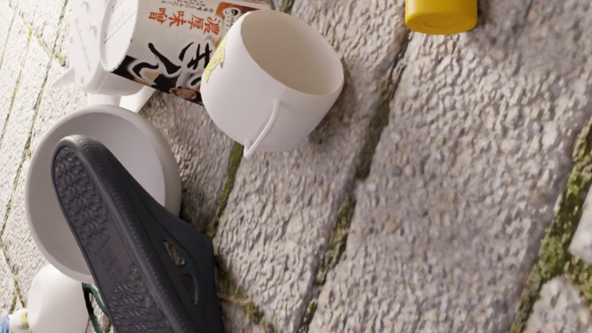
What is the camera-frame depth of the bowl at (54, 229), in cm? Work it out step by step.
Opposite edges: (33, 238), (162, 135)
Actual size across the line of sight ≈ 16.7 cm
Size in the image = √((162 - 33)² + (238 - 135)²) = 165 px
Focal length ≈ 810 px
Distance = focal length · actual size / size in the image = 810 · 16.7 / 165 = 82.0 cm
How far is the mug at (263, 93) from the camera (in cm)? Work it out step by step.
Opposite edges: (313, 28), (225, 133)
Actual size across the line of sight ≈ 10.1 cm
Size in the image = √((313 - 225)² + (133 - 28)²) = 137 px
Distance = focal length · actual size / size in the image = 810 · 10.1 / 137 = 59.7 cm
